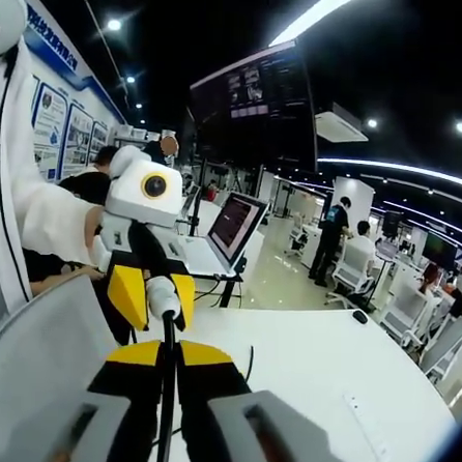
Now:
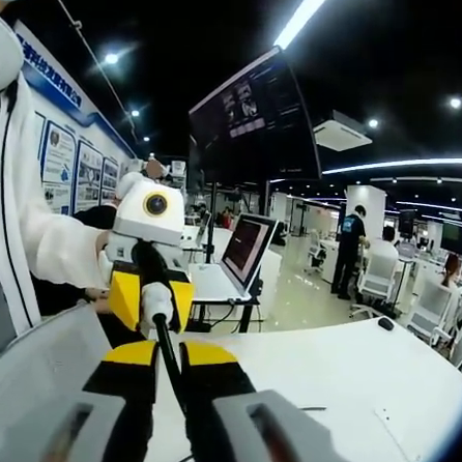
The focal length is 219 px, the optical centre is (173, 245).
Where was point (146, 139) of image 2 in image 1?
[138, 106]
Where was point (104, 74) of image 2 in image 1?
[104, 40]
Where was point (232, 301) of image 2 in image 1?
[218, 277]
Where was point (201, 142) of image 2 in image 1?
[198, 117]
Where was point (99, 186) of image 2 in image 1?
[87, 150]
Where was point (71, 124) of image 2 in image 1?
[65, 87]
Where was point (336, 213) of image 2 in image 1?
[321, 201]
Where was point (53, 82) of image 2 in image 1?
[51, 44]
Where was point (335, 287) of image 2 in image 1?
[312, 272]
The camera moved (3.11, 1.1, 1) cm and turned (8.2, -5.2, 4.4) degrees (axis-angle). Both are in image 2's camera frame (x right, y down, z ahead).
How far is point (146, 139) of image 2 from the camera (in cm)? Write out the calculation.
In image 1: (138, 106)
Lens distortion: too large to triangulate
Depth by eye: about 445.4 cm
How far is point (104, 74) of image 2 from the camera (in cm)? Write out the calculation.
In image 1: (104, 40)
Lens distortion: too large to triangulate
Depth by eye: about 203.0 cm
